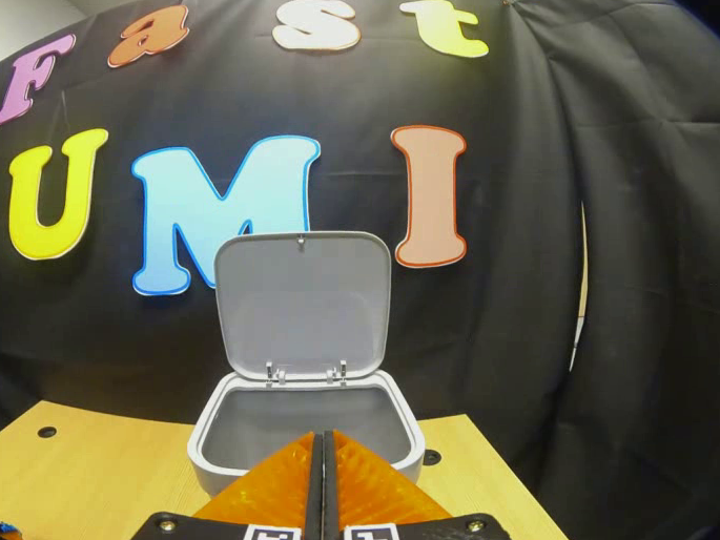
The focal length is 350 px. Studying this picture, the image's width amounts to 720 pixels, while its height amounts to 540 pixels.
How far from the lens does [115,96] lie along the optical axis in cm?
48.9

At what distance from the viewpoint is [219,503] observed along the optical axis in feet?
0.234

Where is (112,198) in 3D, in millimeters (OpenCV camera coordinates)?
(-470, -170, 508)

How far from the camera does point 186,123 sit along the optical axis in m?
0.527

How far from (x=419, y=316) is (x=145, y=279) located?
0.544 m

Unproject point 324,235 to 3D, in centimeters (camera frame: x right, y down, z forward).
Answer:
(-3.7, -4.1, 34.8)

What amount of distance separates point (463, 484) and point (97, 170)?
0.980 m

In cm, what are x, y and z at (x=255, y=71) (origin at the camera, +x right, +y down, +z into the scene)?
(-19.4, -46.3, 54.6)

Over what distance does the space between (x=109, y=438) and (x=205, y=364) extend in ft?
1.070

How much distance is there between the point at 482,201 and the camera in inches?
25.90

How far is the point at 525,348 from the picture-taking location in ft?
2.215

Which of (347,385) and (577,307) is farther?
(577,307)

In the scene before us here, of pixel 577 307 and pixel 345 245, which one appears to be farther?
pixel 577 307

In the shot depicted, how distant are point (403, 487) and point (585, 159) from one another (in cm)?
76.1

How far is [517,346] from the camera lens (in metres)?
0.682

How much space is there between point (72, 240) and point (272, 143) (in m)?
0.459

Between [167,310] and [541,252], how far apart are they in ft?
2.527

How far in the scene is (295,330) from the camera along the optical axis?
37.2 cm

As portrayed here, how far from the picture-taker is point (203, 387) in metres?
0.596

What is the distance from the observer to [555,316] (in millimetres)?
641

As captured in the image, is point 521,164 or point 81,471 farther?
point 521,164
